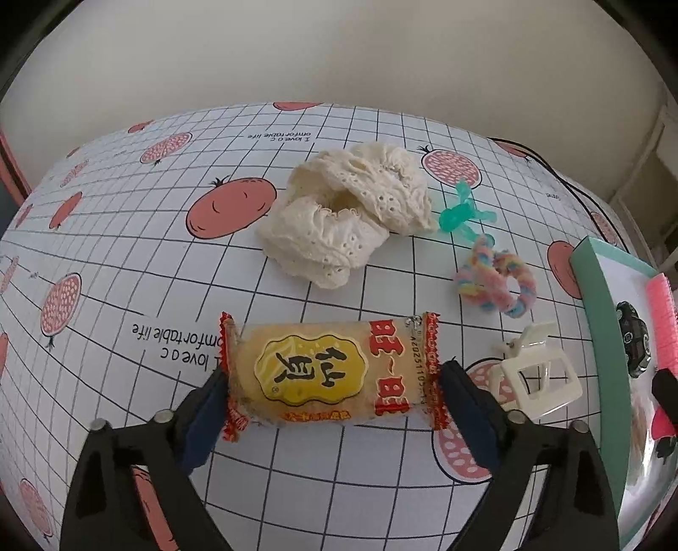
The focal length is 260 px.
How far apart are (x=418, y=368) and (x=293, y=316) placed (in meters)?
0.07

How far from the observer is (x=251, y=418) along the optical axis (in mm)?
94

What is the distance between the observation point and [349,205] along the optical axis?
0.13 meters

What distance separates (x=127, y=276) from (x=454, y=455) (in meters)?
0.23

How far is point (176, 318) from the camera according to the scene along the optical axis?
0.13 meters

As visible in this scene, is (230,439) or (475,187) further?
(475,187)

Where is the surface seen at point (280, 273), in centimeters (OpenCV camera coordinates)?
(-3.3, -1.0, 14.7)

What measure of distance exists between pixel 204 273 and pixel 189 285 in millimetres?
12

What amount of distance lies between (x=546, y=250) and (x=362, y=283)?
171mm

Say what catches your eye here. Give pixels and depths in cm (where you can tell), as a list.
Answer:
- teal clip [460,214]: 16.4 cm
- pastel scrunchie [496,280]: 11.4 cm
- cream lace scrunchie [343,216]
- yellow snack packet [331,377]: 9.6 cm

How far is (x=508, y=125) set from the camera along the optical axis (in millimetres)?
296

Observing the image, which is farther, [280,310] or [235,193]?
[235,193]

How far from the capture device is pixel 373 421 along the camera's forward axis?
110mm

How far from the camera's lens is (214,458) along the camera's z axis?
95 mm

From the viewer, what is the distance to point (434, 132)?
248 mm

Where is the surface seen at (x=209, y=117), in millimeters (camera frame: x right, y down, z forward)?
(-173, -236, 264)

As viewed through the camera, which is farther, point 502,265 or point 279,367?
point 502,265

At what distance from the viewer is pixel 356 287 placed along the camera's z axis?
5.67 inches
